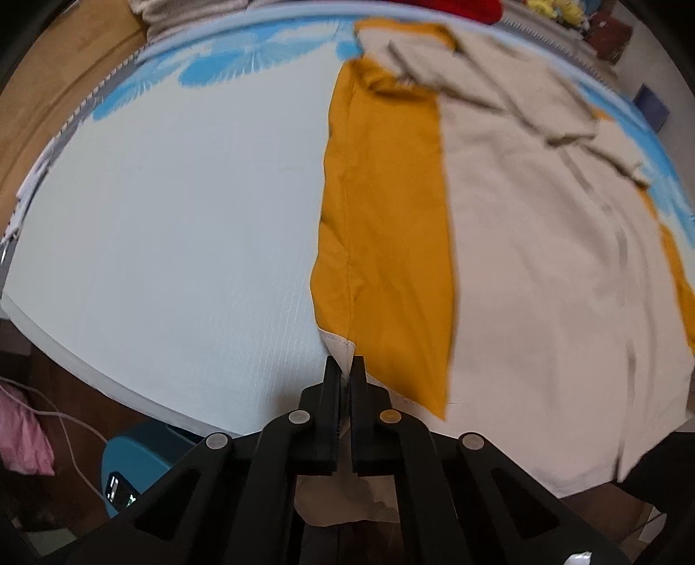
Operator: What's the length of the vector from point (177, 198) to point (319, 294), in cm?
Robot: 17.2
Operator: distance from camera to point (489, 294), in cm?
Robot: 16.2
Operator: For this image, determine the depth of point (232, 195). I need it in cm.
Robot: 19.9
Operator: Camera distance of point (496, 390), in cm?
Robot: 14.8
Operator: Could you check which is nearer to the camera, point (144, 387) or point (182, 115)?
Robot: point (144, 387)
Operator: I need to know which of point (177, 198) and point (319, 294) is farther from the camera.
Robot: point (177, 198)
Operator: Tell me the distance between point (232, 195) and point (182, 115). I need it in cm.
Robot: 19.6
